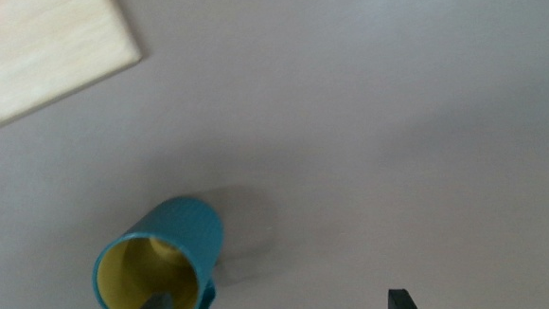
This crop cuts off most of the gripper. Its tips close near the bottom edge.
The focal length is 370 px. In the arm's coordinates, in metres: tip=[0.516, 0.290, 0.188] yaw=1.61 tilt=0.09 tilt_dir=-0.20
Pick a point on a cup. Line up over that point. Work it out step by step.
Cup: at (161, 266)
Spot straight below the gripper: (295, 186)
Offset right in the image ~ -0.127 m
Offset up in the image ~ -0.071 m
Image right, in the arm's axes = (cos(yaw), sin(yaw)) = (cos(1.61), sin(1.61)) = (-0.039, 0.999)
Image up, in the arm's axes = (-sin(yaw), cos(yaw)) = (-0.999, -0.039)
Move = offset right * image right + offset up * image up = -0.127 * (-0.039, 0.999) + (-0.071) * (-0.999, -0.039) = (0.076, -0.124) m
Goal = tip + move = (0.516, 0.290) + (0.076, -0.124) = (0.592, 0.166) m
Length of the move = sqrt(0.076**2 + (-0.124)**2) = 0.145 m
Lined up before moving (within 0.02 m)? 0.145 >= 0.02, so no
